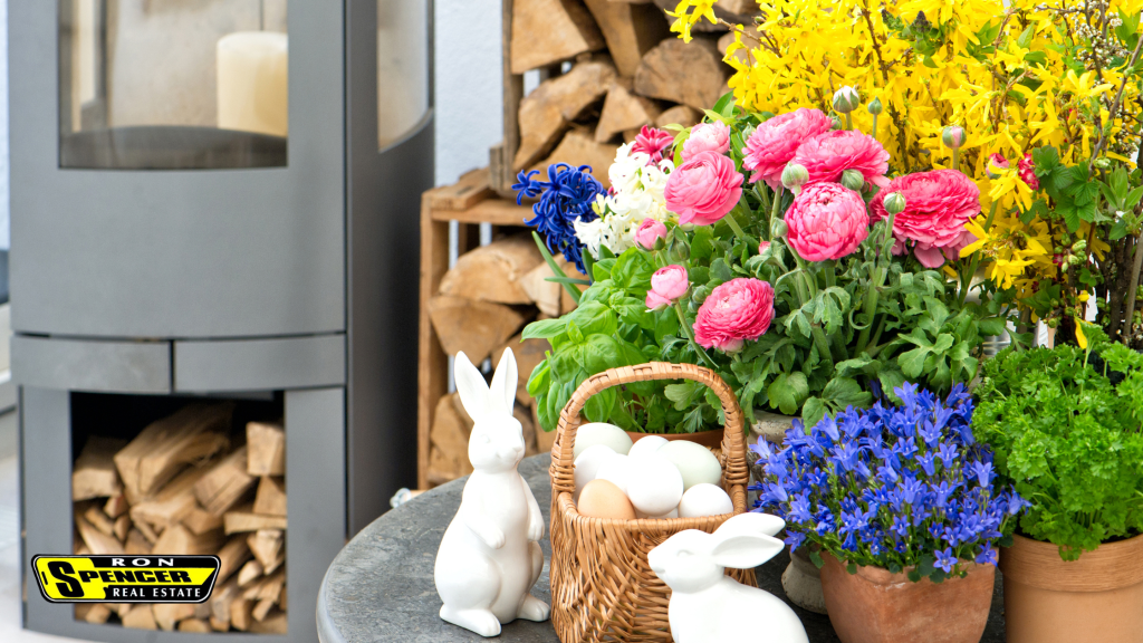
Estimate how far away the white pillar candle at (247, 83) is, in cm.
342.7
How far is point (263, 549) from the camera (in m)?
3.71
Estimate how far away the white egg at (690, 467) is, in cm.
203.8
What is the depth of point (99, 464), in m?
3.62
